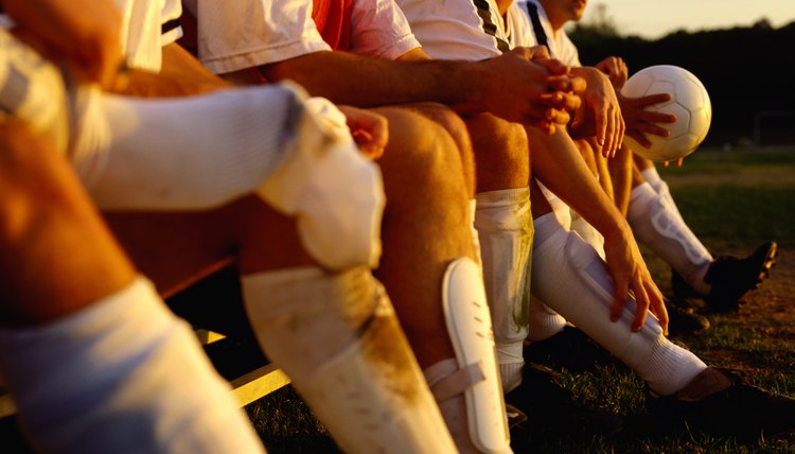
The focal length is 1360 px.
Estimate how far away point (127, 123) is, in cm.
159.2
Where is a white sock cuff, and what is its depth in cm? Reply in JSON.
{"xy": [501, 197], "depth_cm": 251.0}
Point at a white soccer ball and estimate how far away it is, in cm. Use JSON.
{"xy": [677, 106], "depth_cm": 326.2}
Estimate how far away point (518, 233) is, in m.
2.53
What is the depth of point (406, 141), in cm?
200.9
